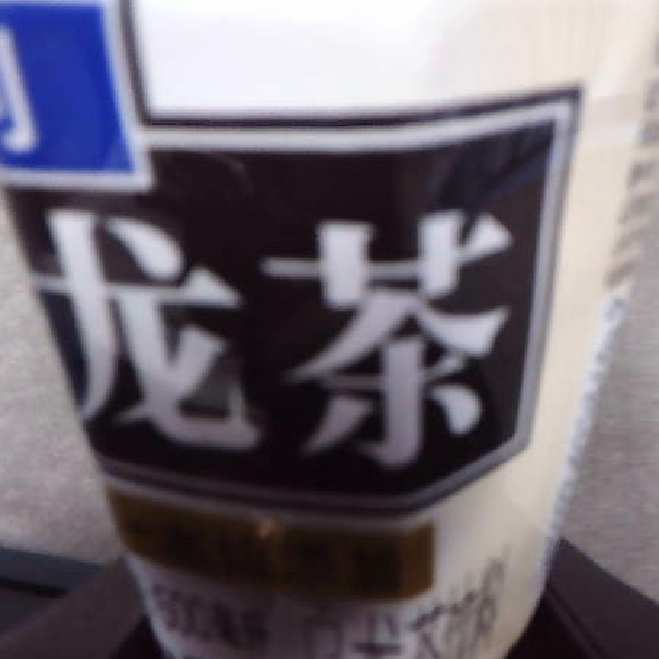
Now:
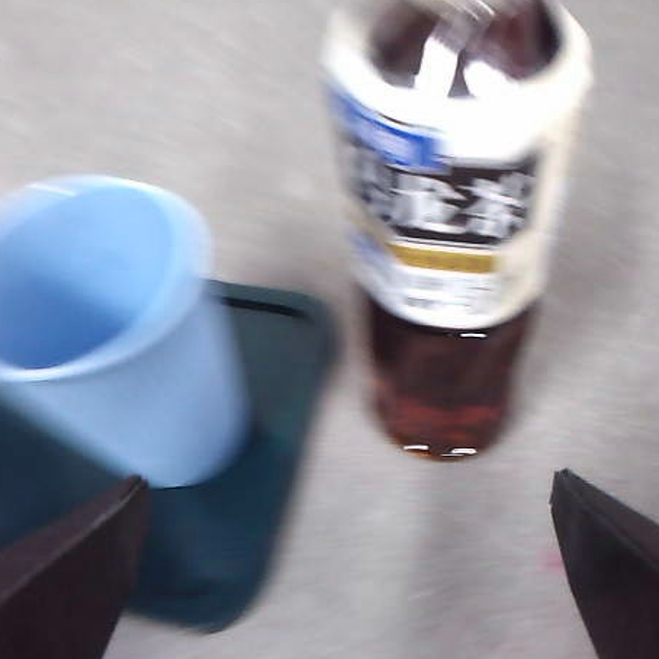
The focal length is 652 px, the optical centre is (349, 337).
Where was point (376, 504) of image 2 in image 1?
out of view
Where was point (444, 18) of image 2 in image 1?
out of view
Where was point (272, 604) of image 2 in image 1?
out of view
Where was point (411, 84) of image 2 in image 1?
out of view
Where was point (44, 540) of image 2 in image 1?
on the gripper
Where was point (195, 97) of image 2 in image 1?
hidden
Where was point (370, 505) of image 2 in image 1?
out of view
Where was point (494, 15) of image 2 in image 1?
out of view
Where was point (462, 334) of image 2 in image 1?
out of view
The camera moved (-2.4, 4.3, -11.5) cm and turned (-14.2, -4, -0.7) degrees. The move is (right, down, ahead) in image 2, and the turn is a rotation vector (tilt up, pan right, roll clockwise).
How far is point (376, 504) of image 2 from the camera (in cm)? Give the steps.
Match in image 1: out of view, so can't triangulate
Depth: about 26.6 cm
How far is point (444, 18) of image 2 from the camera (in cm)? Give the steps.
Match in image 1: out of view, so can't triangulate
Depth: about 12.5 cm
